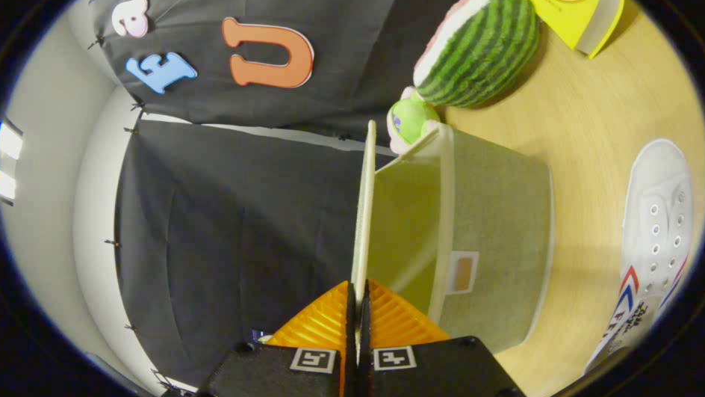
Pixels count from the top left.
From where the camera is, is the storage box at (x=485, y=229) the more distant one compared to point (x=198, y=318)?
no
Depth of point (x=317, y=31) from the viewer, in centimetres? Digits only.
46.0
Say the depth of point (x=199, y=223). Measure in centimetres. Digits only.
86.2
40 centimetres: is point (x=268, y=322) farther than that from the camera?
yes
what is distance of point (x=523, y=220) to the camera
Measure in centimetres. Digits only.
20.0
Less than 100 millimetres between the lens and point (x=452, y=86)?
no
